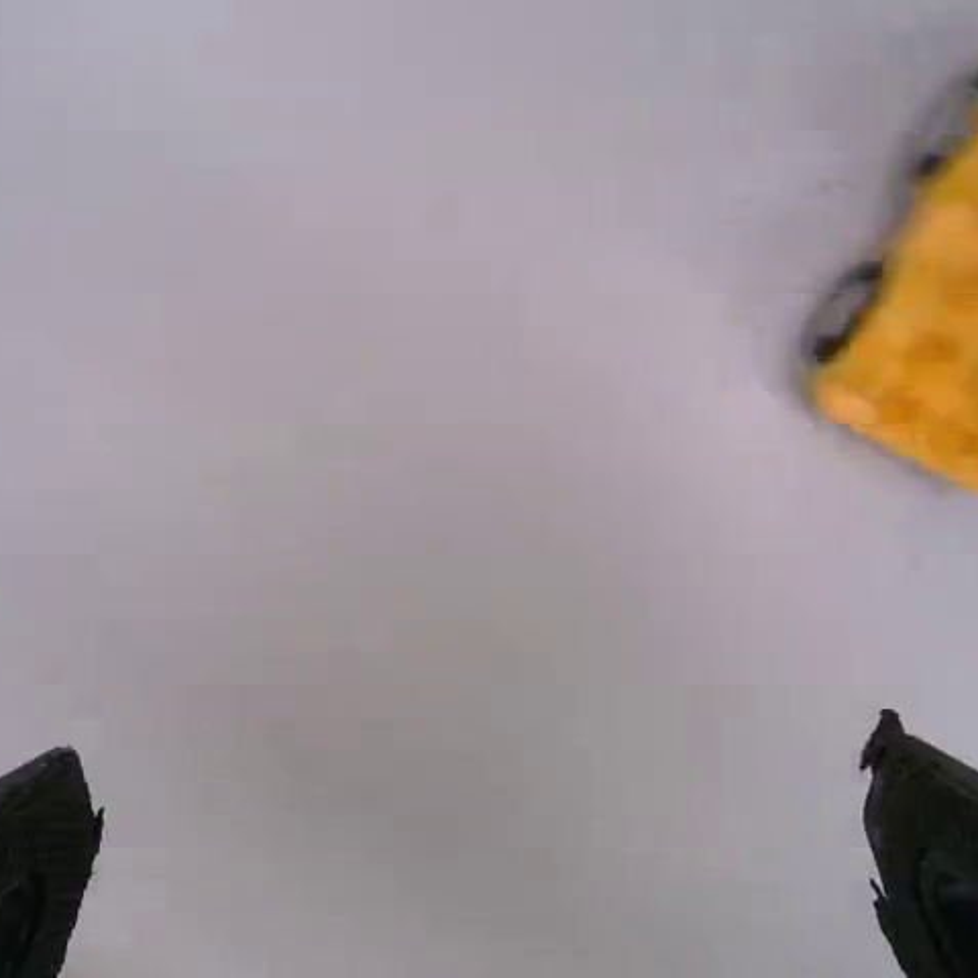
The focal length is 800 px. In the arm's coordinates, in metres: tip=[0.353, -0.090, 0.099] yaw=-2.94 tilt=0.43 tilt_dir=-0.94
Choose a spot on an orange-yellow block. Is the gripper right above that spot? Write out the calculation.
Orange-yellow block: pixel (972, 367)
Where the gripper would land: (566, 588)
Offset right in the image: about 0.094 m
Offset up in the image: about 0.057 m
Image right, in the arm's axes = (cos(yaw), sin(yaw)) = (cos(-2.94), sin(-2.94)) = (-0.980, -0.200)
Image up, in the arm's axes = (-sin(yaw), cos(yaw)) = (0.200, -0.980)
Move = offset right * image right + offset up * image up = 0.094 * (-0.980, -0.200) + 0.057 * (0.200, -0.980) = (-0.081, -0.075) m
New position = tip + move = (0.353, -0.090) + (-0.081, -0.075) = (0.272, -0.165) m
Distance to move = sqrt((-0.081)^2 + (-0.075)^2) = 0.110 m
Lined up (within 0.02 m)? 0.110 >= 0.02, so no
